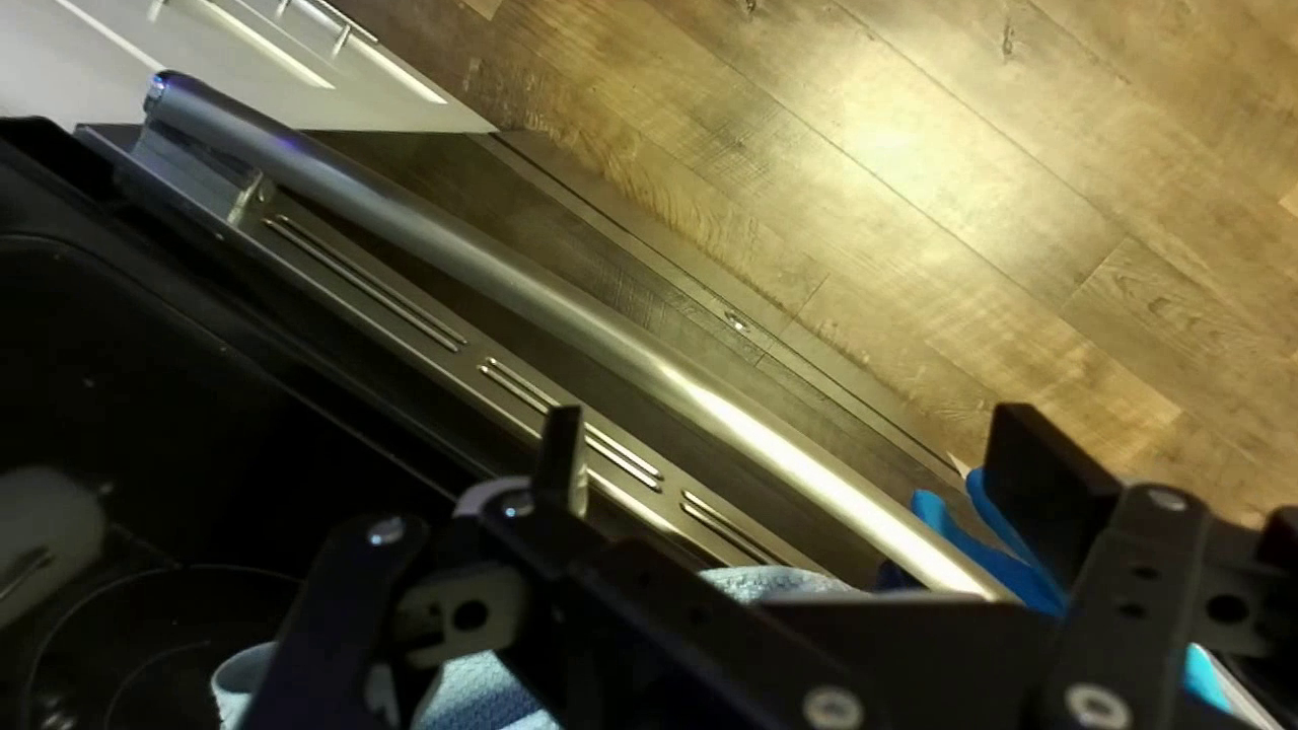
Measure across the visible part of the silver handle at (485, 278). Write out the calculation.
Physical size ≈ 47.8 cm
Opposite edges: (153, 81), (1002, 585)
Apparent size = √((1002 − 153)² + (585 − 81)²) = 987 px
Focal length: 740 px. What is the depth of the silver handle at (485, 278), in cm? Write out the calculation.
Depth = focal length × physical size ÷ apparent size = 740 × 47.8 ÷ 987 = 35.8 cm
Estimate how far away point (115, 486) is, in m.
0.33
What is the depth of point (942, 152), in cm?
115.6
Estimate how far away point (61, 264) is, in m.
0.30
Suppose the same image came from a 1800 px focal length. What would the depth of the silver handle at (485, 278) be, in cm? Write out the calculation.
Depth = focal length × physical size ÷ apparent size = 1800 × 47.8 ÷ 987 = 87.2 cm
